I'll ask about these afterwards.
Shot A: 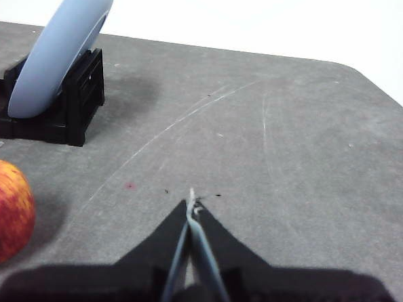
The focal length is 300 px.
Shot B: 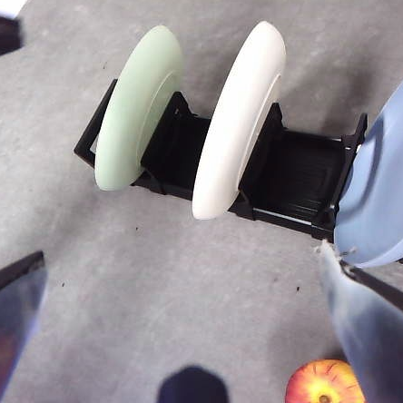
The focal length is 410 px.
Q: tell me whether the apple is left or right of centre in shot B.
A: Right.
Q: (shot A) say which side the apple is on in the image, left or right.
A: Left.
